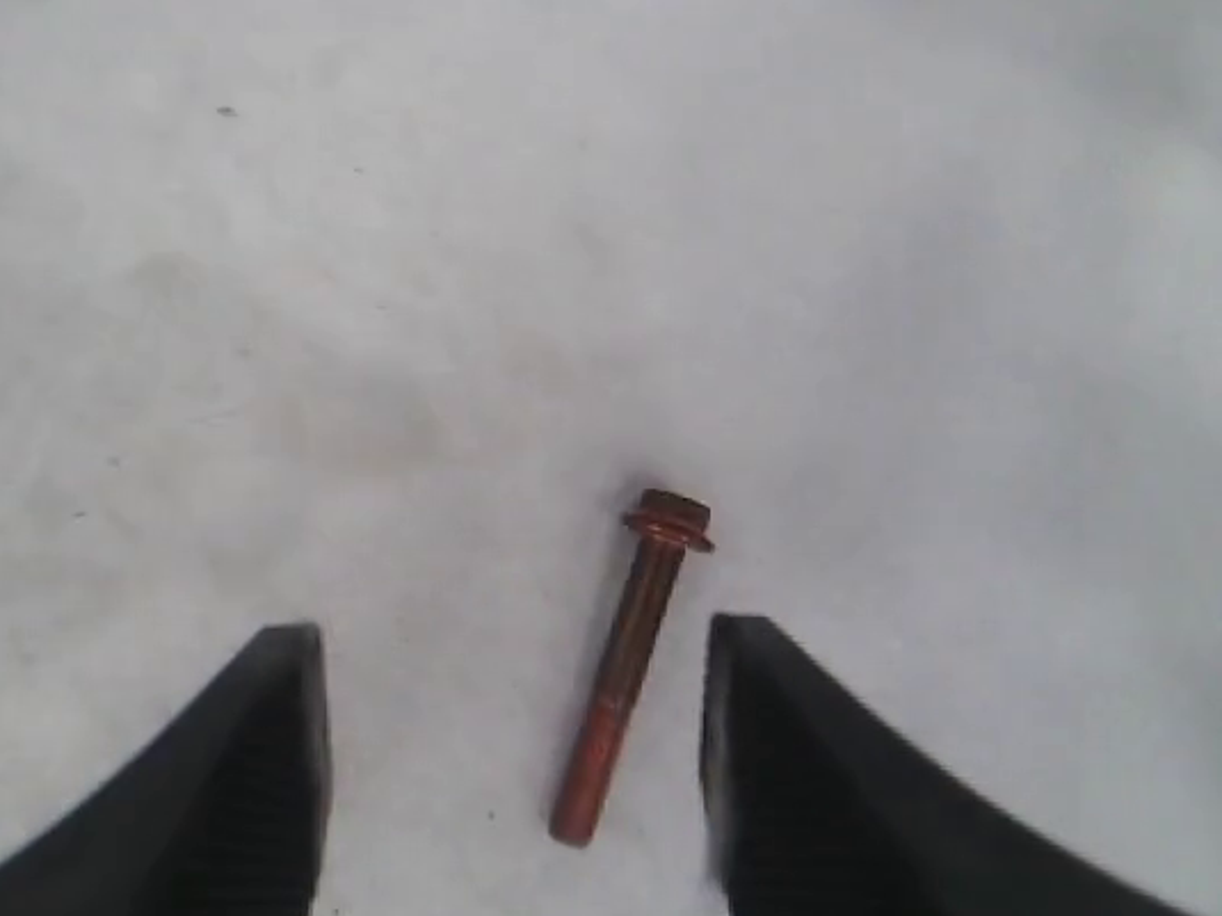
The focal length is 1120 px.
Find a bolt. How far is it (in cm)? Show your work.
Position in the image: (631, 663)
Edge pixels: (548, 819), (682, 496)
Size in pixels = sqrt((682 - 548)^2 + (819 - 496)^2) = 350 px
Physical size: about 7.5 cm
Depth = focal length * physical size / size in pixels = 1120 * 7.5 / 350 = 24.0 cm
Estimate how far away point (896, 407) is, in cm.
28.4
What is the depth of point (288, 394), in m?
0.243
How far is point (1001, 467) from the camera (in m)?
0.287
